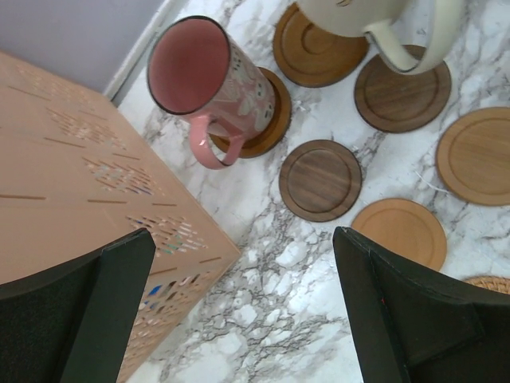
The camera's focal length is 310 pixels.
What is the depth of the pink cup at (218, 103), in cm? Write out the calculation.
Actual size ≈ 13.0 cm
Opposite edges: (160, 37), (250, 139)
Size in pixels = √((250 − 160)² + (139 − 37)²) = 136 px
Distance = focal length × actual size / size in pixels = 310 × 13.0 / 136 = 29.6 cm
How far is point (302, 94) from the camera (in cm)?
35.8
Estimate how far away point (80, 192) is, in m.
0.248
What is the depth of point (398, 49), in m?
0.217
